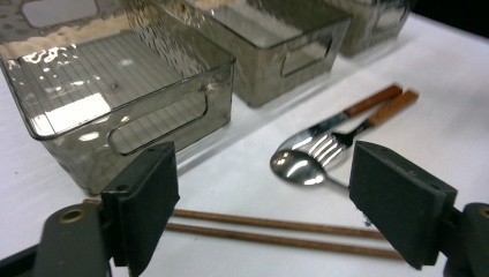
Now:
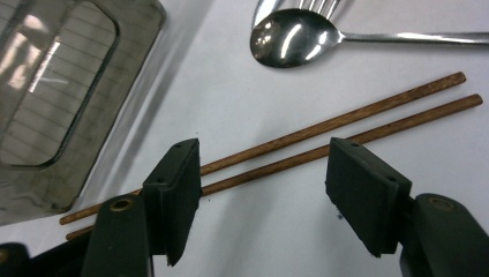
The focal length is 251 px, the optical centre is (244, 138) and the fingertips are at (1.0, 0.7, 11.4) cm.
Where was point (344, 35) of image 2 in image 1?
[330, 178]
